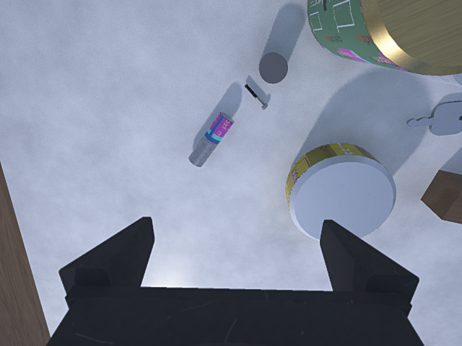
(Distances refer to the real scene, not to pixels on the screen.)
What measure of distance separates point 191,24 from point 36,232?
27.3 cm

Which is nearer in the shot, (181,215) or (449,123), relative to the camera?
(449,123)

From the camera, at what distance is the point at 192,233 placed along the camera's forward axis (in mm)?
287

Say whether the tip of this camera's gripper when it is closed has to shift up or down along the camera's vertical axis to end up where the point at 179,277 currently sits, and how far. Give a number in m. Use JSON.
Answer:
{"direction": "down", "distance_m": 0.092}

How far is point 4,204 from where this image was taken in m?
1.450

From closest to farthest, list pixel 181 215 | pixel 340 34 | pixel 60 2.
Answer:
1. pixel 340 34
2. pixel 60 2
3. pixel 181 215

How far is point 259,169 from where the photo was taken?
0.250m

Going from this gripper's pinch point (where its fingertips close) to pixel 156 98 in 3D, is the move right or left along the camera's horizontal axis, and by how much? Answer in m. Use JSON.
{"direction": "left", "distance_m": 0.064}

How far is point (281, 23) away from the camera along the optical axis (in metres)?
0.197

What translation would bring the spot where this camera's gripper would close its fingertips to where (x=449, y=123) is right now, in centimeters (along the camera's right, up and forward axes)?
(17.1, 6.9, 7.9)

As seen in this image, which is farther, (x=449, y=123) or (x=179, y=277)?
(x=179, y=277)

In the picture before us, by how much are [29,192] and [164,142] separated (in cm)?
15.6

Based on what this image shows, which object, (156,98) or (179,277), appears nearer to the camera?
(156,98)

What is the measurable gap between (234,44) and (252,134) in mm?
72

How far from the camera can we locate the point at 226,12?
19.6cm

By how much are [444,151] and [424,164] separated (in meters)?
0.018

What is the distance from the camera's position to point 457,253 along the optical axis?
0.277 m

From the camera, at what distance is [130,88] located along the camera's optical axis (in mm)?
224

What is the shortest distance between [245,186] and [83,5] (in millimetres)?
191

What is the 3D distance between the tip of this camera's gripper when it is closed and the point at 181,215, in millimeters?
151

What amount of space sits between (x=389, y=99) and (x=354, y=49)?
4.07 inches

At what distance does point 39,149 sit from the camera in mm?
254

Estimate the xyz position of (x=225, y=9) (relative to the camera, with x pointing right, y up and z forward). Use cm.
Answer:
(-0.4, 11.7, 19.5)

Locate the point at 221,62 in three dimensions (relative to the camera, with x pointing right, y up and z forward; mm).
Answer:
(-8, 86, 211)

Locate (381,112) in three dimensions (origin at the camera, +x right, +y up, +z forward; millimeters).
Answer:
(121, 49, 220)

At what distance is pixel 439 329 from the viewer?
328 mm

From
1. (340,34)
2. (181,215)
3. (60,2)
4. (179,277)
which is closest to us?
(340,34)
